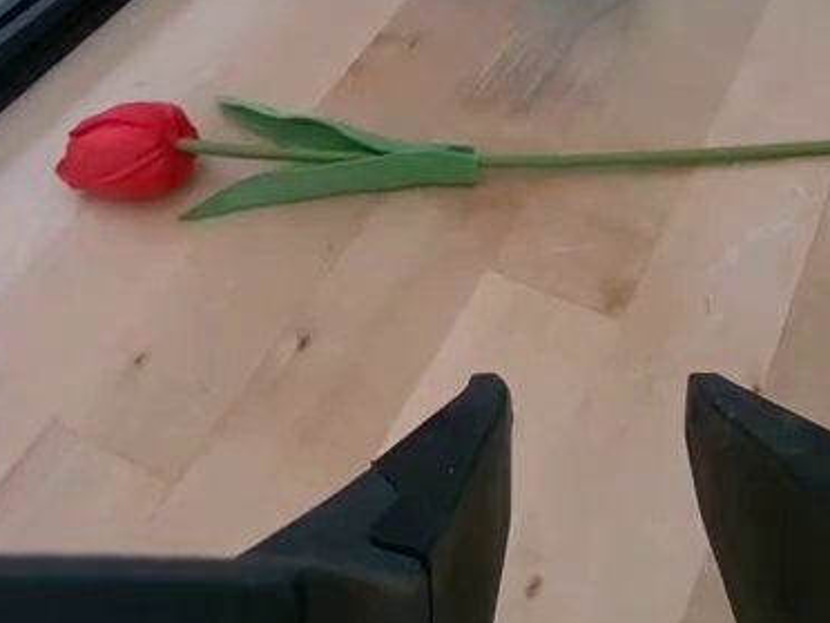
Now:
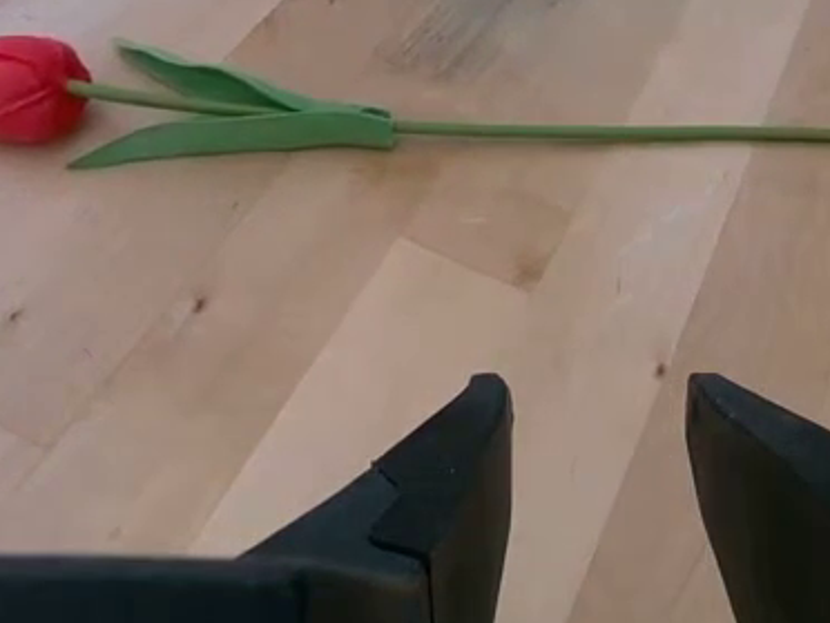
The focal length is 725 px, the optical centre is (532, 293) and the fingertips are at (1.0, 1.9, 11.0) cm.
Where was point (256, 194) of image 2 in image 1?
[350, 235]
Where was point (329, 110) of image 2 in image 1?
[415, 150]
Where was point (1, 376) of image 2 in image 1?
[130, 415]
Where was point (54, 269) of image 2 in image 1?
[172, 314]
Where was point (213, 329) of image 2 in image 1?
[316, 365]
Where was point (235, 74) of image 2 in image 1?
[326, 122]
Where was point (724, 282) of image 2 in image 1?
[816, 299]
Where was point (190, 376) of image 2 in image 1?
[297, 410]
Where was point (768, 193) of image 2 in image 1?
out of view
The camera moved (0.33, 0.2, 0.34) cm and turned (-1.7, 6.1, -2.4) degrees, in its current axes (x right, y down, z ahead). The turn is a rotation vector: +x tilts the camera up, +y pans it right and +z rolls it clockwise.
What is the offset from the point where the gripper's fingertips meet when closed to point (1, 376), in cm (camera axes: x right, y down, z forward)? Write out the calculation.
Same point in image 1: (130, 415)
Lens distortion: small, but the parallax is too slight for a reliable depth
Depth ~ 19.7 cm
Right of the camera ~ -14.6 cm
Down from the camera ~ 2.3 cm
Offset = (right, down, depth) - fingertips = (-14.6, 2.3, 19.7) - (1.0, 1.9, 11.0) = (-15.6, 0.4, 8.7) cm
Between the fingers? no
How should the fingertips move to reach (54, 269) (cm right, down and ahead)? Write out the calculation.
Same point in image 1: (172, 314)
Lens distortion: small, but the parallax is too slight for a reliable depth
Depth ~ 21.4 cm
Right of the camera ~ -14.3 cm
Down from the camera ~ -0.7 cm
Offset = (right, down, depth) - fingertips = (-14.3, -0.7, 21.4) - (1.0, 1.9, 11.0) = (-15.3, -2.6, 10.4) cm
Between the fingers? no
